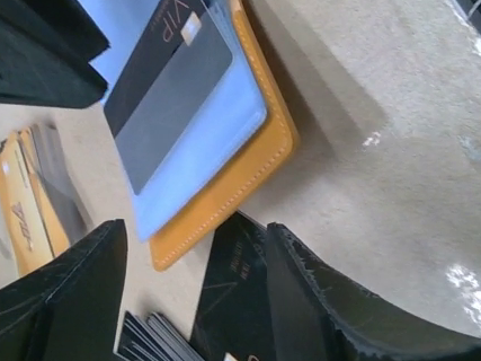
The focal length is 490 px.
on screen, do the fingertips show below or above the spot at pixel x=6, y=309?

above

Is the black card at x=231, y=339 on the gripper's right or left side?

right

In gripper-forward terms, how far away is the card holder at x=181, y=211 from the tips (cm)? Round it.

3

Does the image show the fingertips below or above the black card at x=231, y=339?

above

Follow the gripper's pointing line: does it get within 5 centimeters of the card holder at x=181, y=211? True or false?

true

